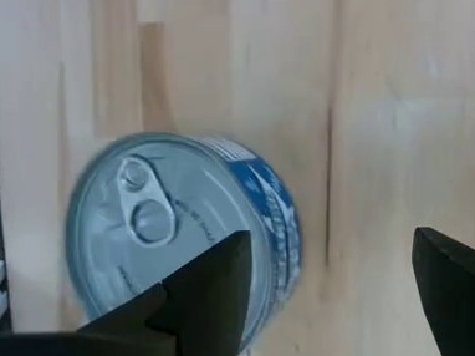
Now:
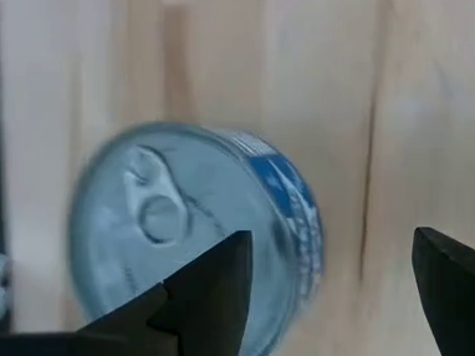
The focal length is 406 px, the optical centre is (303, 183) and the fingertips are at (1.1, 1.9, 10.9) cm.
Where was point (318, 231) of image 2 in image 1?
[296, 229]
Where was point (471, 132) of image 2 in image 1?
[418, 132]
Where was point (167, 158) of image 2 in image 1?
[155, 166]
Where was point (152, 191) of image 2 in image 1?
[142, 196]
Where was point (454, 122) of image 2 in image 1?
[402, 124]
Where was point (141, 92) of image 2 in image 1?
[126, 104]
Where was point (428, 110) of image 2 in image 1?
[379, 113]
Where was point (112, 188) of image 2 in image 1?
[106, 195]
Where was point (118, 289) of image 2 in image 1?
[116, 289]
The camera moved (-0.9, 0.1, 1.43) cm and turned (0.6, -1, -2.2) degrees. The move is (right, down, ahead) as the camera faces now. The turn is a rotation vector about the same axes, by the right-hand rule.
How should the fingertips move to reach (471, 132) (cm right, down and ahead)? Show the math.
Match in image 1: (418, 132)
Lens distortion: small
Corrected for the turn = (418, 132) rotated by (-0.6, 1, 2.2) degrees = (427, 141)
Shift in x = 427 - 471 = -44 px
Pixels from centre = 427 - 303 = 124 px
Depth = (focal length × move right - pixels from centre × move ahead) / shift = (406 × (-0.9) - 124 × 1.43) / (-44) = (-365.4 - 177.32) / (-44) = -542.72 / (-44) = 12.3 cm
Right of the camera = (x - centre x) × depth / focal length = (471 - 303) × 12.3 / 406 = 5.1 cm
Down from the camera = (y - centre y) × depth / focal length = (132 - 183) × 12.3 / 406 = -1.5 cm
From the fingertips = (right, down, depth) - fingertips = (5.1, -1.5, 12.3) - (1.1, 1.9, 10.9) = (4.0, -3.4, 1.4) cm
Between the fingers? no
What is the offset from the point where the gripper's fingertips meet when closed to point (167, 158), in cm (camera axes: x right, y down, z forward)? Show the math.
Match in image 1: (155, 166)
Lens distortion: small
Corrected for the turn = (155, 166) rotated by (-0.6, 1, 2.2) degrees = (164, 165)
Shift in y = 165 - 158 = 7 px, too small to triangulate
Depth ≈ 12.2 cm
Right of the camera = (x - centre x) × depth / focal length = (167 - 303) × 12.2 / 406 = -4.1 cm
Down from the camera = (y - centre y) × depth / focal length = (158 - 183) × 12.2 / 406 = -0.8 cm
From the fingertips = (right, down, depth) - fingertips = (-4.1, -0.8, 12.2) - (1.1, 1.9, 10.9) = (-5.2, -2.7, 1.3) cm
Between the fingers? no
